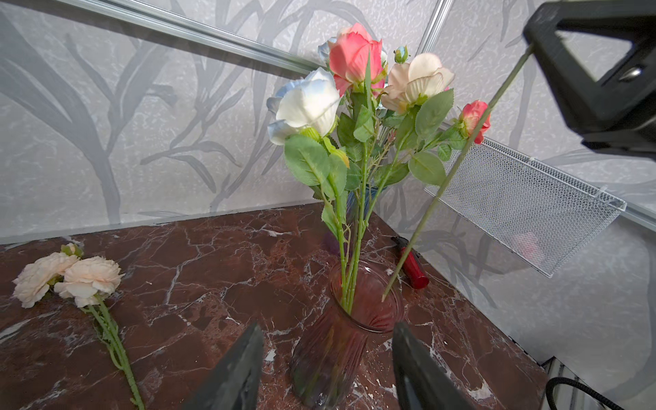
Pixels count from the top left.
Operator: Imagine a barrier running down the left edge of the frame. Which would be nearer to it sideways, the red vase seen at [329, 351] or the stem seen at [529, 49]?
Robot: the red vase
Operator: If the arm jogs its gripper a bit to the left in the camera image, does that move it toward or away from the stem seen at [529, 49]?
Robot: away from
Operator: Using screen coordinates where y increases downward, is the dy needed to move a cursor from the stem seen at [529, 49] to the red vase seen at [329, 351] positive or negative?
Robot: positive
